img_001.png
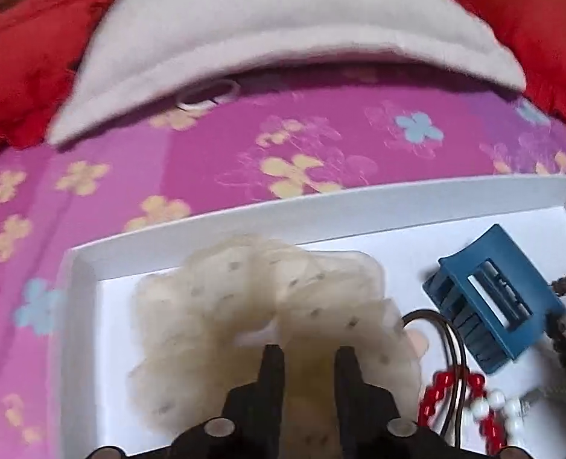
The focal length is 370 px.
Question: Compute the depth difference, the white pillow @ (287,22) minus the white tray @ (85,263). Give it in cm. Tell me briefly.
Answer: 7.5 cm behind.

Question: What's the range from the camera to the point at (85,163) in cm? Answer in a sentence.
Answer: I'd say 25.7 cm.

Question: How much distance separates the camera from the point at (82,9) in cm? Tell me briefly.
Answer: 27.6 cm or so.

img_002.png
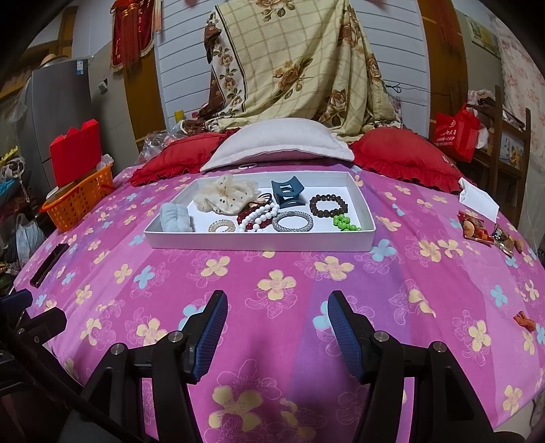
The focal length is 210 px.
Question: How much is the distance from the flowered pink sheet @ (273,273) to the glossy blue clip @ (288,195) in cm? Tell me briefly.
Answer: Best guess: 15.1 cm.

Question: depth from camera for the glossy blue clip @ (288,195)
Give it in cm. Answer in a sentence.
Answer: I'd estimate 33.9 cm.

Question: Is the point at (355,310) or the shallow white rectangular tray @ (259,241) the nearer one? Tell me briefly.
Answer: Closer: the point at (355,310)

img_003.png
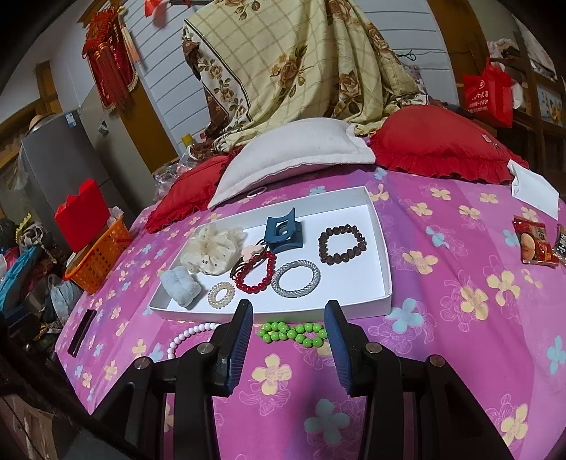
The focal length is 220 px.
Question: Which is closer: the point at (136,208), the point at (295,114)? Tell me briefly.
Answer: Looks like the point at (295,114).

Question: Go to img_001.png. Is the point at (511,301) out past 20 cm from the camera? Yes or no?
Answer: no

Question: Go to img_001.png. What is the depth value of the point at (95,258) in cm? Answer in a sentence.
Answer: It's about 18.0 cm away.

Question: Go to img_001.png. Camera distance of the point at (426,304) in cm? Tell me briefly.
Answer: 18.3 cm or so.

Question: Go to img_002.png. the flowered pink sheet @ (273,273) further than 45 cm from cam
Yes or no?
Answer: no

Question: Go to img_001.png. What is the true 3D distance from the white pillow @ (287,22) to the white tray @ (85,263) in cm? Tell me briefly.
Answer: Looks like 21.9 cm.

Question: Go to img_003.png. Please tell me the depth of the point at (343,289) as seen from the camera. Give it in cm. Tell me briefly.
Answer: About 23.2 cm.

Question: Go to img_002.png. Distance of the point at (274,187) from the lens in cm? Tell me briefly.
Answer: About 35.9 cm.

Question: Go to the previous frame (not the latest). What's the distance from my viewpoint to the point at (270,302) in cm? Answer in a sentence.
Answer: I'd say 20.9 cm.

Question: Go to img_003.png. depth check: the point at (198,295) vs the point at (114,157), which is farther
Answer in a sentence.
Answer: The point at (114,157) is deeper.

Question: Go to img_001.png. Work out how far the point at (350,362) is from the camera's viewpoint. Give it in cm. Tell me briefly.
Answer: Close to 10.5 cm.

